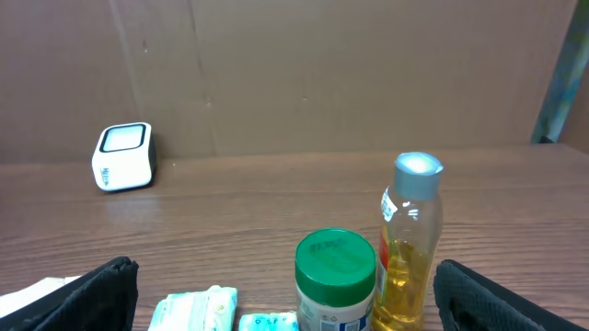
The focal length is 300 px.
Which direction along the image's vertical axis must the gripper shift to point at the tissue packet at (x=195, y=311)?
Down.
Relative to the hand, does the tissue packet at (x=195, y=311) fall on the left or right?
Left.
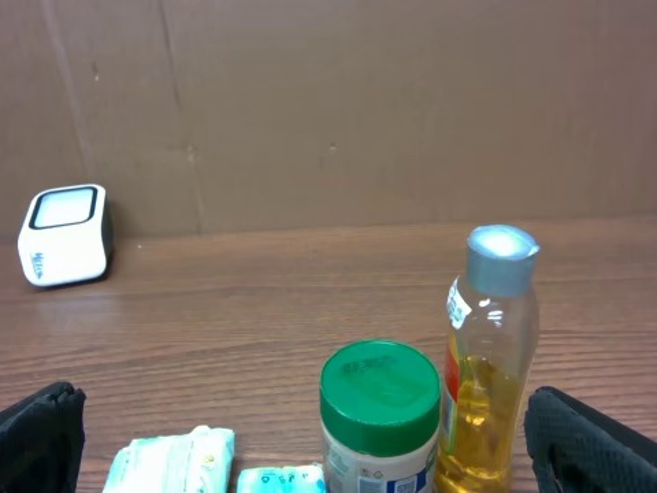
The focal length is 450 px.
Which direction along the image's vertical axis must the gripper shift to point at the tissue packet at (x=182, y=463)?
Down.
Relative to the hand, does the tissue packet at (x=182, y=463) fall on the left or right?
Left.
